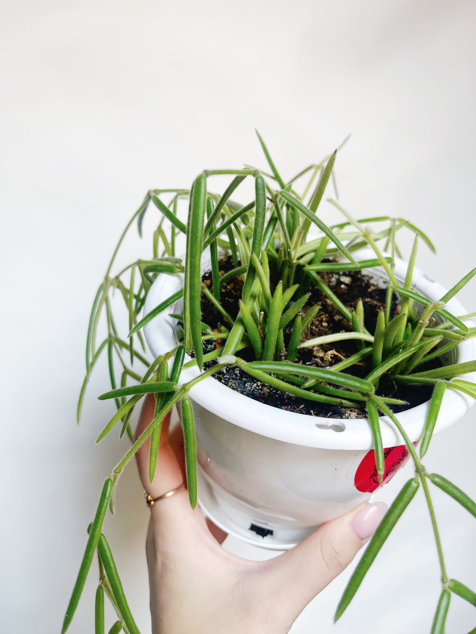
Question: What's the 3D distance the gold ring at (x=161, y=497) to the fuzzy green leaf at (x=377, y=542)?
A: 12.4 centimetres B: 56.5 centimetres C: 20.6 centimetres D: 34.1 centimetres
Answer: A

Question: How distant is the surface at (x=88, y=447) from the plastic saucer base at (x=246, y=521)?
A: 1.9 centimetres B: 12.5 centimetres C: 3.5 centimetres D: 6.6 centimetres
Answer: B

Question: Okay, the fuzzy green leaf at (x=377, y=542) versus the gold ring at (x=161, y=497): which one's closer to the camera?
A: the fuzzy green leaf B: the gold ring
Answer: A

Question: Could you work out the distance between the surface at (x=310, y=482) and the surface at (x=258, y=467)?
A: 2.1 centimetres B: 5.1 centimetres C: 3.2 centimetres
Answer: A

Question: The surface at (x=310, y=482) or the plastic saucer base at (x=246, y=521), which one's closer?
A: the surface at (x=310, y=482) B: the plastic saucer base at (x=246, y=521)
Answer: A

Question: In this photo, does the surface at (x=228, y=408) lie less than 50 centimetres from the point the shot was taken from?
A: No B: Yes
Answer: B

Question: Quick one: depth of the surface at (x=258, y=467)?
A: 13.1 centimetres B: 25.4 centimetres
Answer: B

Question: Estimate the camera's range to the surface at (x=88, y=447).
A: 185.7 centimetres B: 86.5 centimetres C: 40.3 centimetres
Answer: C

